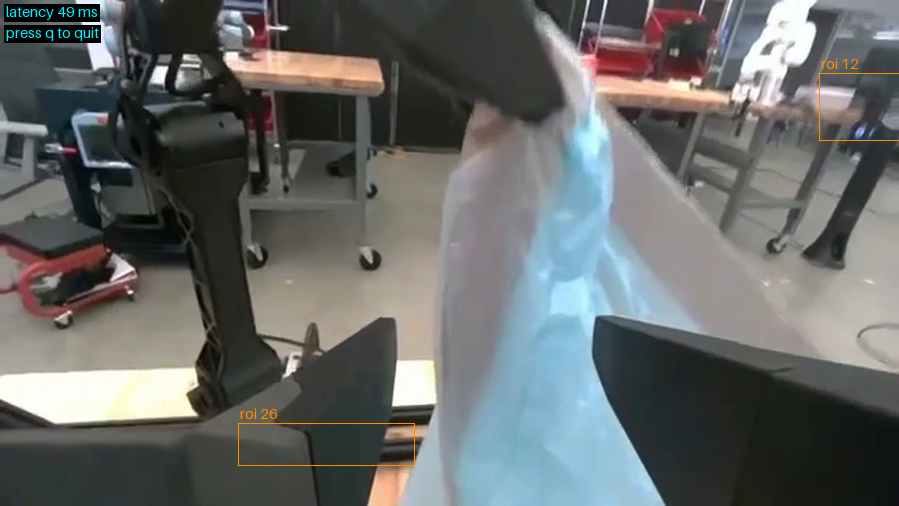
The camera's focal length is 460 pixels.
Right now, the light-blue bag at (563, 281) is 27 millimetres from the gripper tips.
